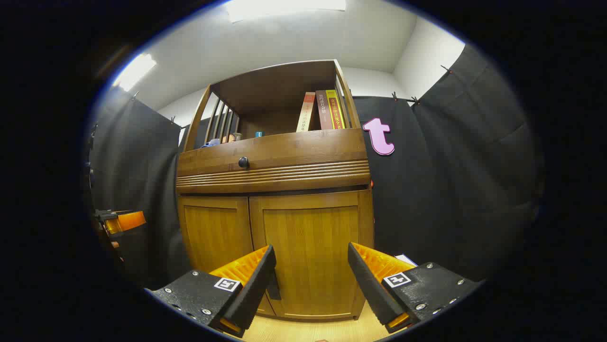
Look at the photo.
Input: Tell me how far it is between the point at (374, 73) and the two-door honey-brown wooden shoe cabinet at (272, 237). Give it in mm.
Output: 2492 mm
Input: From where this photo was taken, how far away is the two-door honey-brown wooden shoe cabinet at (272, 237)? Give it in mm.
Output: 317 mm
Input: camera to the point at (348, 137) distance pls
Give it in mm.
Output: 338 mm
